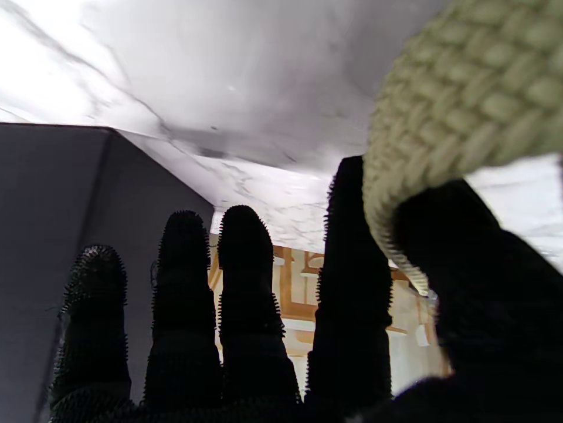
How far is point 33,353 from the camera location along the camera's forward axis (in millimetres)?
114

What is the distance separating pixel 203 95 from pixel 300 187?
9.1 cm

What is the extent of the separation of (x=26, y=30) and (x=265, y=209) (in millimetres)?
185

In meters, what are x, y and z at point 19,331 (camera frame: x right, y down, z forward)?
(-0.105, 0.048, 0.117)

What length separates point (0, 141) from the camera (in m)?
0.138

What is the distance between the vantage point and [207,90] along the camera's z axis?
96 millimetres

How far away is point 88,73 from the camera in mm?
94

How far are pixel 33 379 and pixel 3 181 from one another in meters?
0.087

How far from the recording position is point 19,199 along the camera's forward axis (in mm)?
130

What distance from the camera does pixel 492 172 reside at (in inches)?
5.11

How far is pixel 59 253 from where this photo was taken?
0.401 ft

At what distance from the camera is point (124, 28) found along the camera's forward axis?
0.242ft

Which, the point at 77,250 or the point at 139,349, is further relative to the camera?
the point at 139,349

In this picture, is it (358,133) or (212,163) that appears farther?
(212,163)

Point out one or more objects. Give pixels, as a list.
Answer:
- strap (471,100)

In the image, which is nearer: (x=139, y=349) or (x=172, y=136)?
(x=172, y=136)

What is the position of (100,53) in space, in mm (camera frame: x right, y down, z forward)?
(-50, -43, 84)

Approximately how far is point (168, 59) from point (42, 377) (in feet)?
0.404
